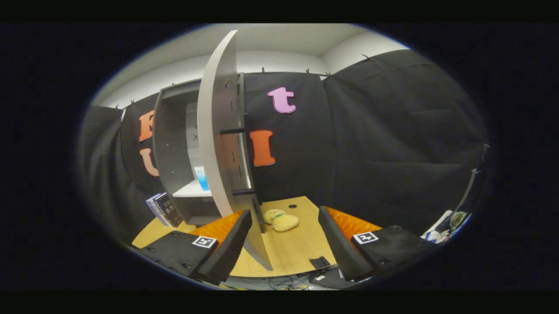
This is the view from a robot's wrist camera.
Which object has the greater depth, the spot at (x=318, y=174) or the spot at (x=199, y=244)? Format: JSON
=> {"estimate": "spot at (x=318, y=174)"}
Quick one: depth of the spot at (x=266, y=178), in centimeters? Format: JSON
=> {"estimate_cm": 100.0}
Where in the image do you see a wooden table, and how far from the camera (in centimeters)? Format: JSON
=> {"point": [292, 252], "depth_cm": 48.5}
